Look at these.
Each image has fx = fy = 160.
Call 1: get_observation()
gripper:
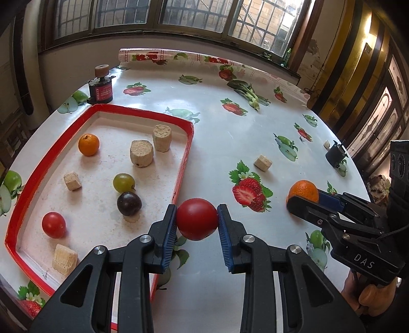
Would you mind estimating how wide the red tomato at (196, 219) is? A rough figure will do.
Close to 3 cm.
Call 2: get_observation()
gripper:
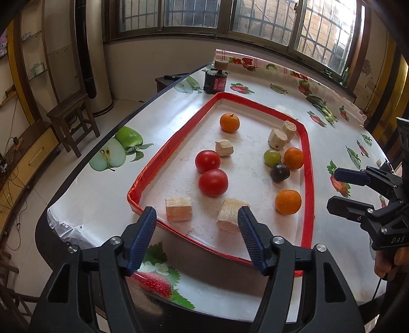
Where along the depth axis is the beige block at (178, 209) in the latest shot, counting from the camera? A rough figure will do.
Depth: 15 cm.
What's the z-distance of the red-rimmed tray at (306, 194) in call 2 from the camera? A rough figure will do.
Around 18 cm.
